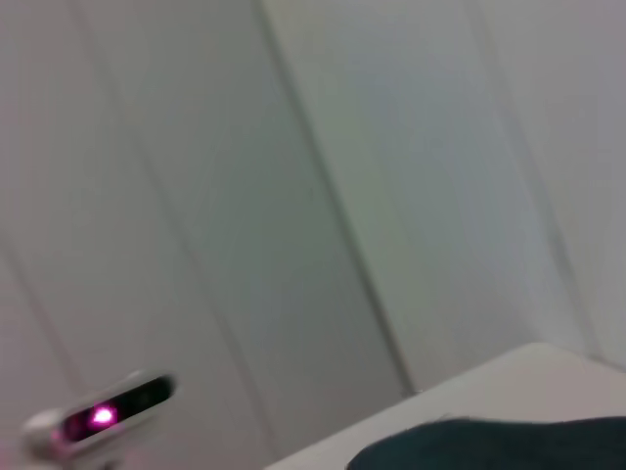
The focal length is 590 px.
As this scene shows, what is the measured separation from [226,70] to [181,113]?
0.104 metres

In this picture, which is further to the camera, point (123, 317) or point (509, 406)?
point (123, 317)

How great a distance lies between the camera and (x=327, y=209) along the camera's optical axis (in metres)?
1.069

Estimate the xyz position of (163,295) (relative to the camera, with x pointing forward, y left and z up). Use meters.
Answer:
(1.025, 0.269, -0.101)

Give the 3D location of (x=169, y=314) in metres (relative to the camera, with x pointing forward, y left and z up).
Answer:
(1.028, 0.260, -0.135)

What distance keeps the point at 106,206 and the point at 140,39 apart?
0.277m

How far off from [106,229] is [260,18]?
440mm

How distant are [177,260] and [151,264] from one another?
0.044 meters

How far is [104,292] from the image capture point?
100.6 cm

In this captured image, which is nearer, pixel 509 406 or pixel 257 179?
pixel 509 406

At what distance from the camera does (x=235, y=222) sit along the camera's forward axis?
104.1 cm

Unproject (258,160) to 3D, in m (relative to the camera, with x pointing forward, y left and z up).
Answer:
(1.037, 0.107, 0.134)

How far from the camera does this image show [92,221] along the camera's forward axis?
994mm

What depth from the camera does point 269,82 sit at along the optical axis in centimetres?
102.1

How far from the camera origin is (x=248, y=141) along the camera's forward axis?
103.0 cm

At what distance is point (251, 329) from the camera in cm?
106.0

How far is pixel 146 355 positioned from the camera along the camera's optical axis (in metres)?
1.024

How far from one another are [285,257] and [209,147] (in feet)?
0.764

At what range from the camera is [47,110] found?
958 mm

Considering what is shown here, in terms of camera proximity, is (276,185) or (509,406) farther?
(276,185)

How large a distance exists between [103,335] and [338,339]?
16.21 inches
